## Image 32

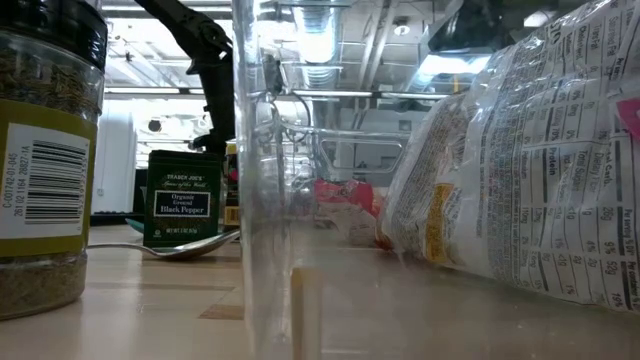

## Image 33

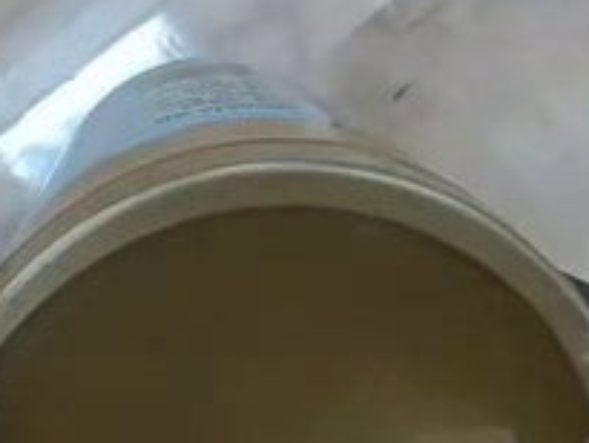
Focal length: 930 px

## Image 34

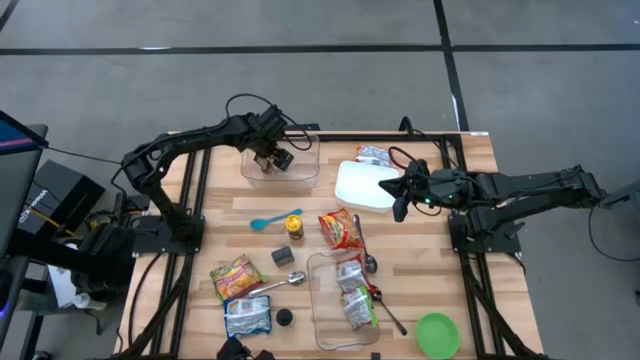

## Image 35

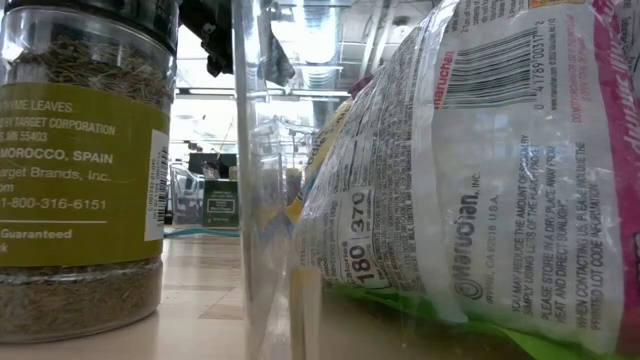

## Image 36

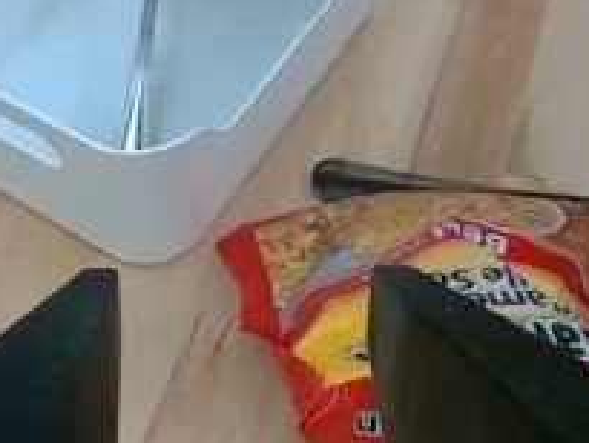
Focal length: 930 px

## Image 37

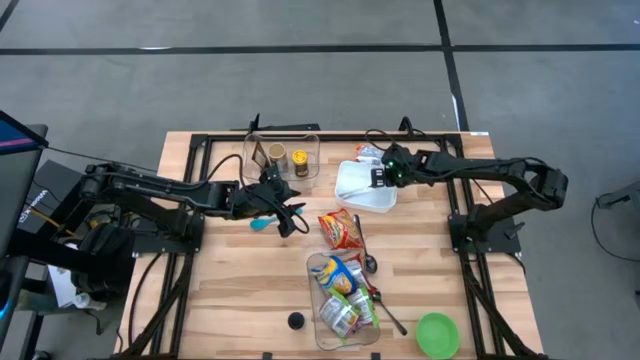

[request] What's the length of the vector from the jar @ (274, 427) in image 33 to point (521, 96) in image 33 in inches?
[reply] 5.9 inches
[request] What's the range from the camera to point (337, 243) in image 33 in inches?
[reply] 3.0 inches
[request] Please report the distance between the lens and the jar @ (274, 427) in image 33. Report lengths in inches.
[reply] 3.1 inches
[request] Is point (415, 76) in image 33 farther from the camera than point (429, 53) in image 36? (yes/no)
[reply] no
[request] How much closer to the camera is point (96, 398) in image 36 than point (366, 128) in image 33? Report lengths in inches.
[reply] 4.9 inches
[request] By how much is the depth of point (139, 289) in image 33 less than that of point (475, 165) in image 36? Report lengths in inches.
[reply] 12.1 inches
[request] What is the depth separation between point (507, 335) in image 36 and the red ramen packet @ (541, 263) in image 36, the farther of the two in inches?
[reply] 8.1 inches
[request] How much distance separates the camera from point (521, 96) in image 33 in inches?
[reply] 8.4 inches
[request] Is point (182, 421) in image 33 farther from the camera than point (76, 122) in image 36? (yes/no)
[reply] no
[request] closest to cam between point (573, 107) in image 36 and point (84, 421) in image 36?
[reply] point (84, 421) in image 36
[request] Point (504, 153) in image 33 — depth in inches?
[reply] 8.4 inches
